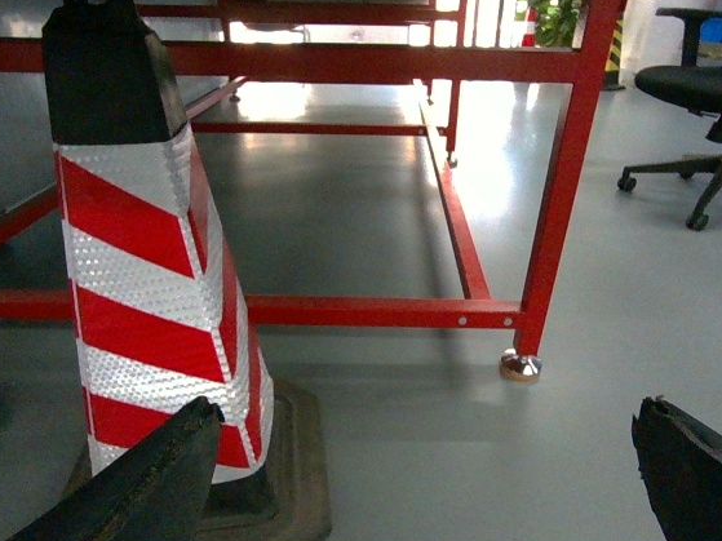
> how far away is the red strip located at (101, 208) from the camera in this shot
49.0 cm
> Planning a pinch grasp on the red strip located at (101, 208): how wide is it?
5.4 cm
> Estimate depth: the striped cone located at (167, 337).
55.5 cm
